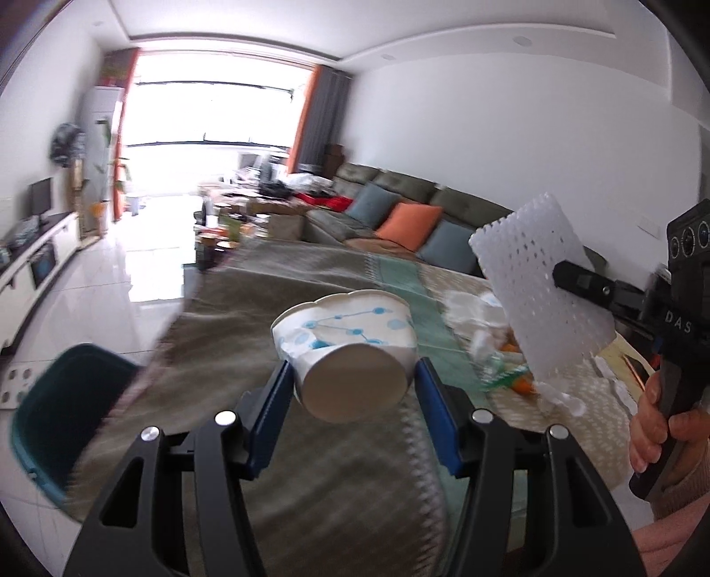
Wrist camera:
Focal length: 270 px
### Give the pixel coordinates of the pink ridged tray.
This photo doesn't show any pink ridged tray.

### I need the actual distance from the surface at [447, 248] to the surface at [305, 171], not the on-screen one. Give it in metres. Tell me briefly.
The Euclidean distance from the surface at [447, 248] to the surface at [305, 171] measures 2.51 m.

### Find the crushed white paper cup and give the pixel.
[346, 346]

